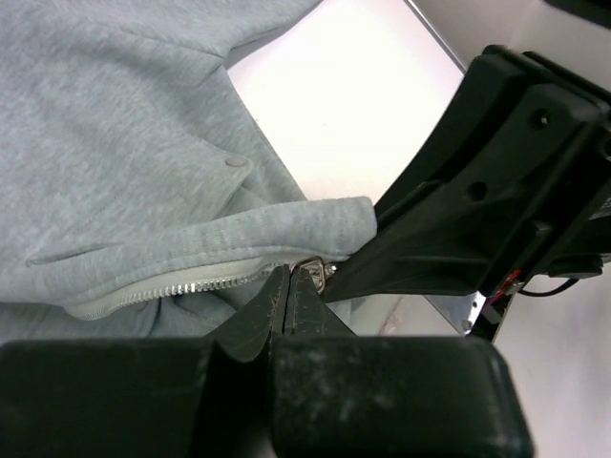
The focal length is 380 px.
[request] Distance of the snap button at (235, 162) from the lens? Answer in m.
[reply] Approximately 0.329 m.
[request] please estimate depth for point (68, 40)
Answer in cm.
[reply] Approximately 27.3 cm.
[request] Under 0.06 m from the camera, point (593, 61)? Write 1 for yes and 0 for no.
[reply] 0
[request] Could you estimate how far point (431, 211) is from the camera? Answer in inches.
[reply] Approximately 6.2 in.
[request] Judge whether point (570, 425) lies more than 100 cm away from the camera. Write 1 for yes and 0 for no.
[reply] 0
